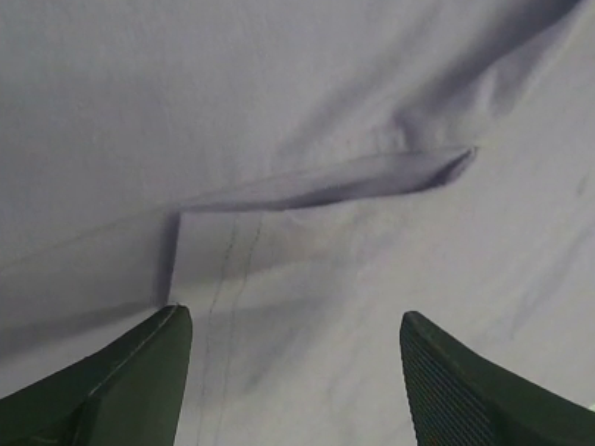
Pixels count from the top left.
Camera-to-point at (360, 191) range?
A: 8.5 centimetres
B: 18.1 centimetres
B

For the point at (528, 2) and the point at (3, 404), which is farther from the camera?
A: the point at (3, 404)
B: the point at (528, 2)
B

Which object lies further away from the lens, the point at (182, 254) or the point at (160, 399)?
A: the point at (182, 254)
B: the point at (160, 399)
A

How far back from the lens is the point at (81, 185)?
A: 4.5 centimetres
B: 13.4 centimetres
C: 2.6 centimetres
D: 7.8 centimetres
B

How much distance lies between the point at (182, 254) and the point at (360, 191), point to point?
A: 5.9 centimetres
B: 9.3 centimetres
A

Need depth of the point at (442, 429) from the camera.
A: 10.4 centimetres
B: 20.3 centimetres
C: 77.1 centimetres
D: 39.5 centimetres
A

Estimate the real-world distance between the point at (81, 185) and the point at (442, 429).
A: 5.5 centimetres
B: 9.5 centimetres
B

